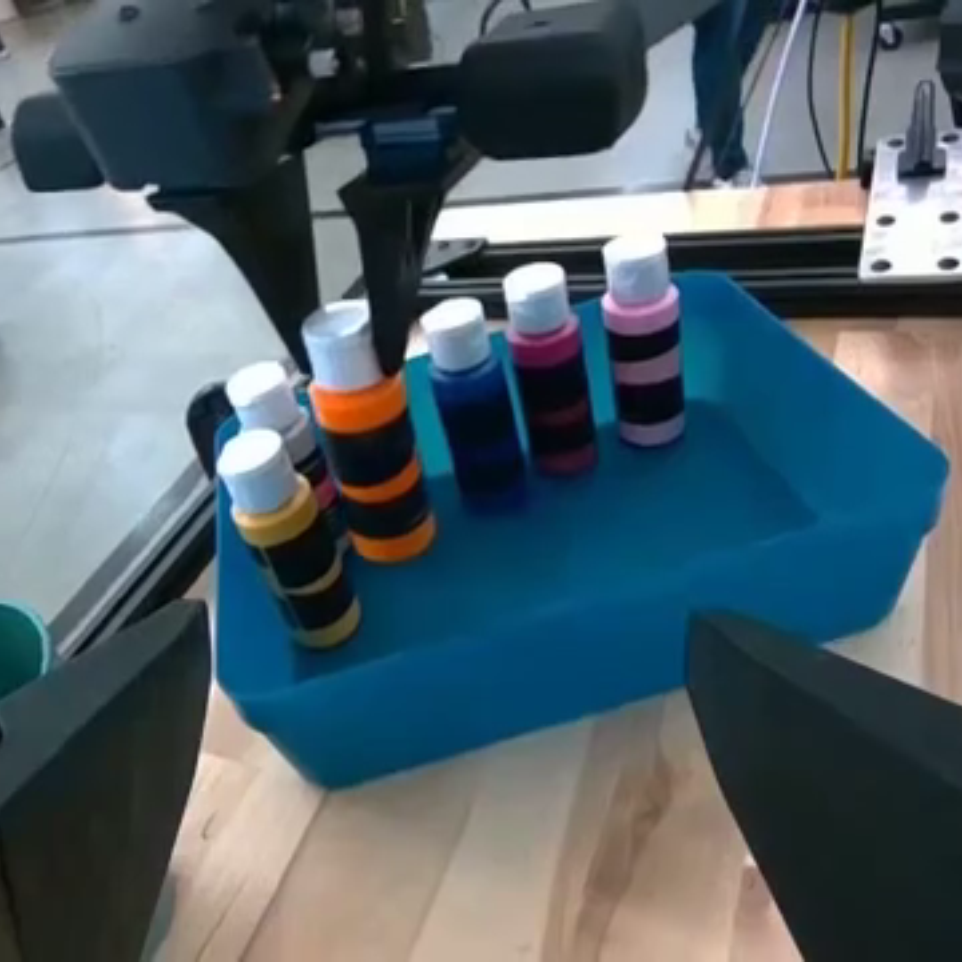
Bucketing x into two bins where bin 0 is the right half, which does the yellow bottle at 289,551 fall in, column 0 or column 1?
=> column 1
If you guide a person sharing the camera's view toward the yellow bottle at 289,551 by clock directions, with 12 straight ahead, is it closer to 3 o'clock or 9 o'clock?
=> 9 o'clock
